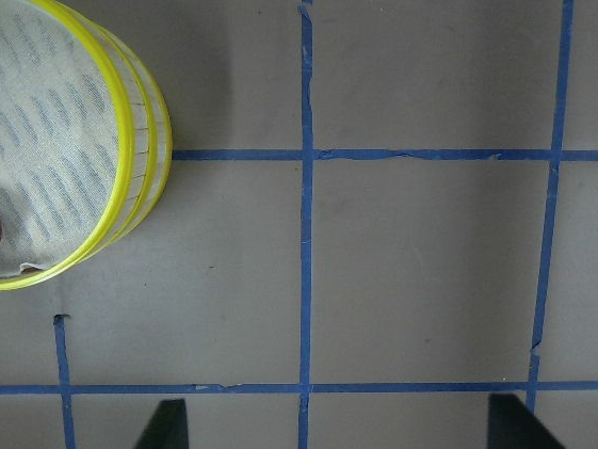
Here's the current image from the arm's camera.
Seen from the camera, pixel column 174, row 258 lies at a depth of 483 millimeters.
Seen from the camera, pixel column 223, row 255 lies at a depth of 483 millimeters.
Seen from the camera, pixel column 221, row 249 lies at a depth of 482 millimeters.
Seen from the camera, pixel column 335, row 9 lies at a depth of 445 millimeters.
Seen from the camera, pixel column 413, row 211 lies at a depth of 479 millimeters.
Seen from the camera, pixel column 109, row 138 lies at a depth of 375 millimeters.
